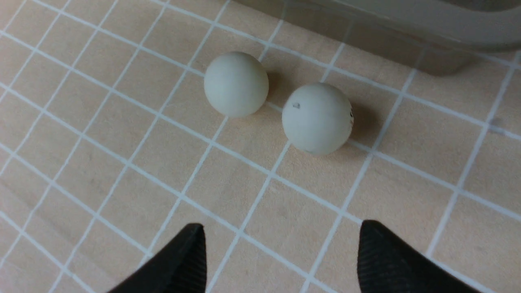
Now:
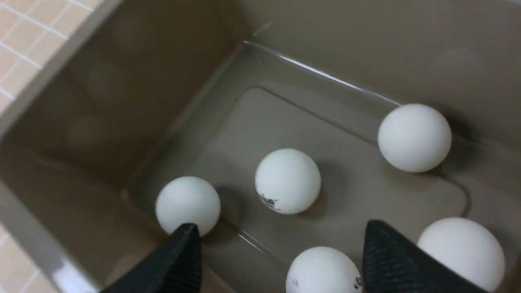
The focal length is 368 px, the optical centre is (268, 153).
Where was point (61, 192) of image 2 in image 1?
out of view
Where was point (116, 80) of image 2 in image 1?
out of view
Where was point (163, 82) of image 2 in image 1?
out of view
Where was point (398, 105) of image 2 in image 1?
out of view
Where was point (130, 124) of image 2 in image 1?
out of view
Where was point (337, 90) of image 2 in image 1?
out of view
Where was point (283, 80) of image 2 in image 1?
out of view
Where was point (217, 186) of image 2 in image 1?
out of view
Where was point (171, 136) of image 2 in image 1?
out of view
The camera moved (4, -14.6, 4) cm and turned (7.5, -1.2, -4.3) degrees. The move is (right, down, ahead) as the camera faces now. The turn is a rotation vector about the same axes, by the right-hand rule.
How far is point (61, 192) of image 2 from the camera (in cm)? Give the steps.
Match in image 1: out of view, so can't triangulate
Estimated depth ≈ 22.0 cm
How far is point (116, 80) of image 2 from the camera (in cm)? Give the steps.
Match in image 1: out of view, so can't triangulate
Estimated depth ≈ 24.7 cm
